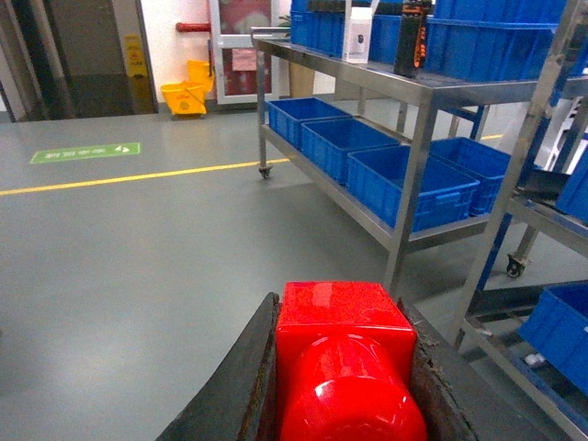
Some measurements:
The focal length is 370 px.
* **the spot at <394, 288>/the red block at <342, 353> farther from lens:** The spot at <394, 288>
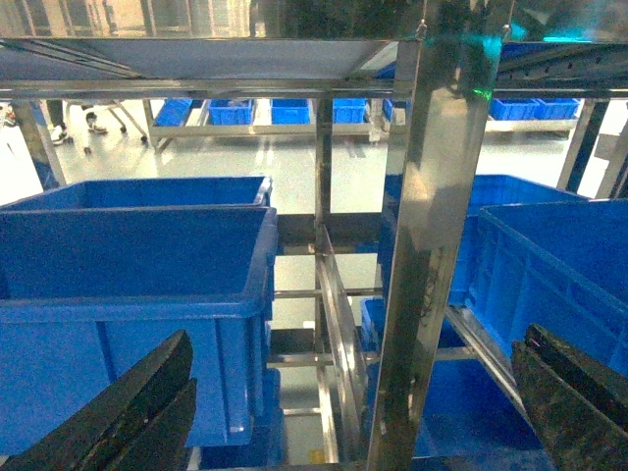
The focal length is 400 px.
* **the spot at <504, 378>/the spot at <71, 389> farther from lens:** The spot at <504, 378>
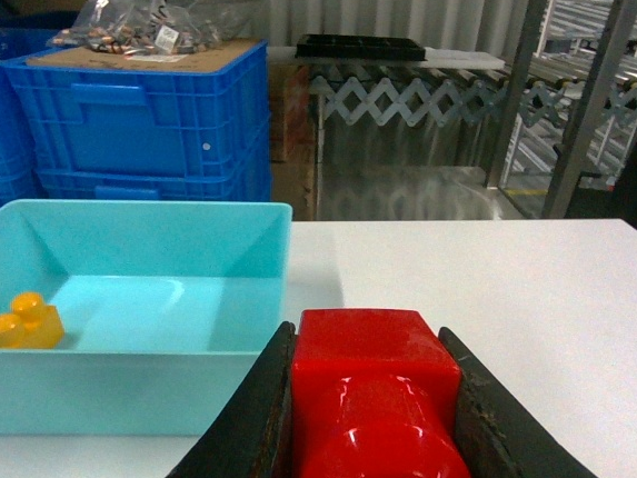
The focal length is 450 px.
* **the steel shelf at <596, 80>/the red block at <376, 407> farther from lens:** The steel shelf
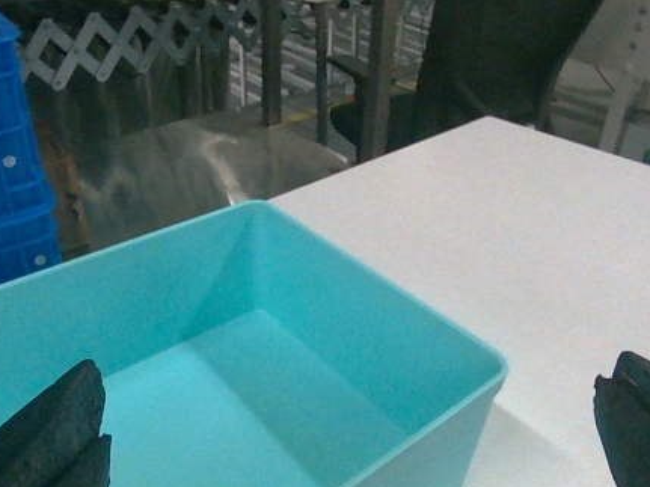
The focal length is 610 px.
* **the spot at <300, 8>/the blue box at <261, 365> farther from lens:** The spot at <300, 8>
